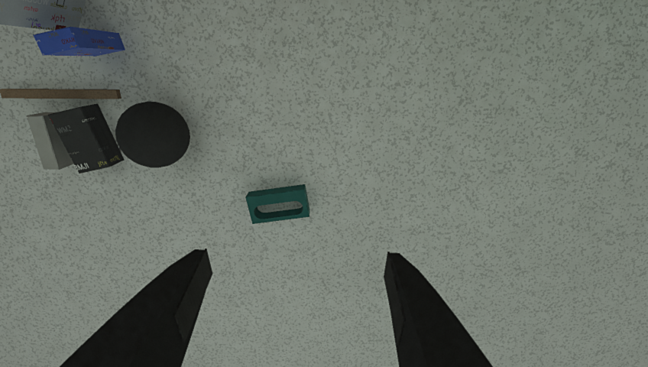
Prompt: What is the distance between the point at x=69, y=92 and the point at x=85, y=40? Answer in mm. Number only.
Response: 93

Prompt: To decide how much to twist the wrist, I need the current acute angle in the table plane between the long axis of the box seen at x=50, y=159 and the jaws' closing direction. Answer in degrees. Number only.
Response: 90

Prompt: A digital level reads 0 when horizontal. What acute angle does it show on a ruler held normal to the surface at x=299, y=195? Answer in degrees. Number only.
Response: 90

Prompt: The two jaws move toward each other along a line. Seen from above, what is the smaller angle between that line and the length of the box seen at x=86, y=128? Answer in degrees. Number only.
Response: 77

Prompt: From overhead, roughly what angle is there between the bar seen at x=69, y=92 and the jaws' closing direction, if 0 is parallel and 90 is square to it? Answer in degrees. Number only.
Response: 1

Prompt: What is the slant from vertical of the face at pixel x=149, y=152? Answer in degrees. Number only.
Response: 66

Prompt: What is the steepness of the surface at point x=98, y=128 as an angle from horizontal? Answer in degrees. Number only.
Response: 90

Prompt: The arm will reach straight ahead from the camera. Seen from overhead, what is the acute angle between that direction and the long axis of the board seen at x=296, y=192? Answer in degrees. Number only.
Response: 80

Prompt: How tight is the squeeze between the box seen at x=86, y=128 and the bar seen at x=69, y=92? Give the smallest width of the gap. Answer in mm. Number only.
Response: 5

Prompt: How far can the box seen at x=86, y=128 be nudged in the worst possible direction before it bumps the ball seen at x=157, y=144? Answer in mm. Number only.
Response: 33

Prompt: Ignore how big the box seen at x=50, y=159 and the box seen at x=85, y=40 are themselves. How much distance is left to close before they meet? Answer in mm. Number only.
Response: 79

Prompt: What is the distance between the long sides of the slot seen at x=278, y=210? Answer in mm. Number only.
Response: 18

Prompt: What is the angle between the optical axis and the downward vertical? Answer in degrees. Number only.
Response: 21

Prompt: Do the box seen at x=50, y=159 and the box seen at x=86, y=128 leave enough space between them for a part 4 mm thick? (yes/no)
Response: Yes

